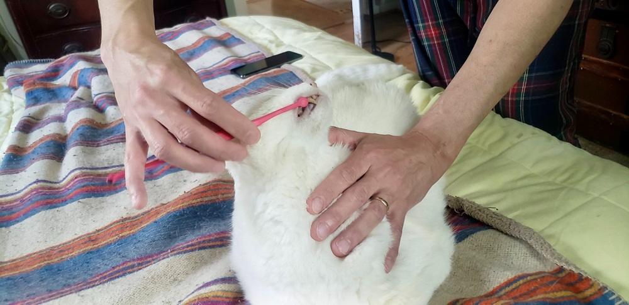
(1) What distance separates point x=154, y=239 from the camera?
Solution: 700 mm.
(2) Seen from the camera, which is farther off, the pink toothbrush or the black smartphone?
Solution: The black smartphone.
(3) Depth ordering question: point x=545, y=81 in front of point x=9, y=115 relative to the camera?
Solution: Yes.
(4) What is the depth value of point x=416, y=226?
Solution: 579 mm.
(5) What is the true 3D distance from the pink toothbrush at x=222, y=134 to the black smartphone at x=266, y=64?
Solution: 600 mm.
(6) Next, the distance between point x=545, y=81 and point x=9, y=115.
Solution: 901 mm.
